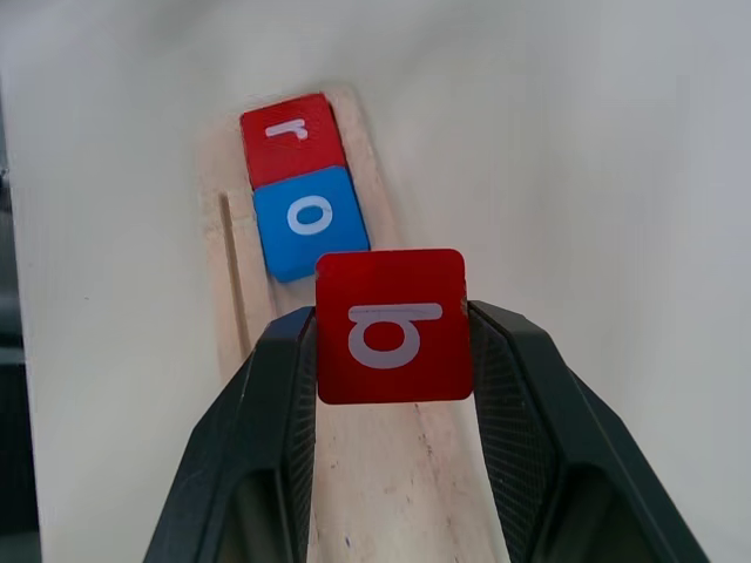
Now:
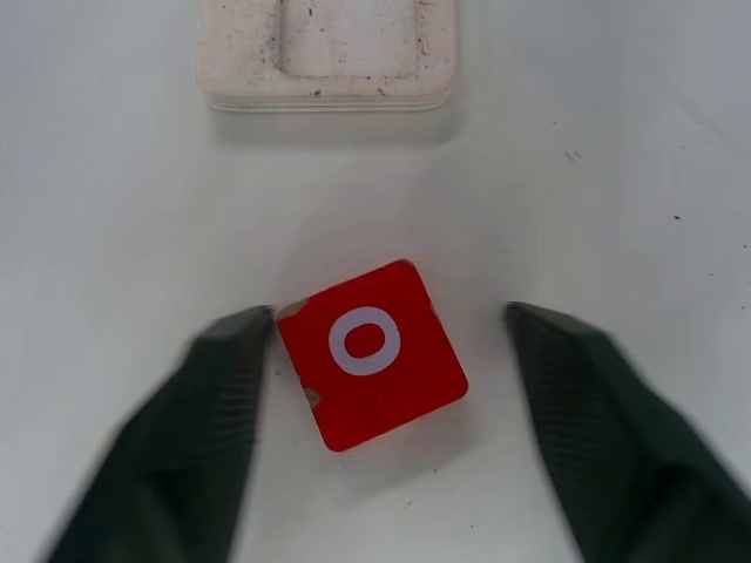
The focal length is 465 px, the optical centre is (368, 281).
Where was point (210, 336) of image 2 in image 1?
on the gripper
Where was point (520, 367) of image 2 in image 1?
on the gripper
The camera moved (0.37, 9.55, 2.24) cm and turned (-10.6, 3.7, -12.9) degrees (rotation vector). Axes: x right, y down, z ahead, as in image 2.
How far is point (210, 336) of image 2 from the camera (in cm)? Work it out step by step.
Same point in image 1: it moves with the camera, so can't triangulate
Estimated depth ≈ 8.2 cm
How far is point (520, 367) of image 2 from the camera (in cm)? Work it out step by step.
Same point in image 1: it moves with the camera, so can't triangulate
Estimated depth ≈ 9.1 cm
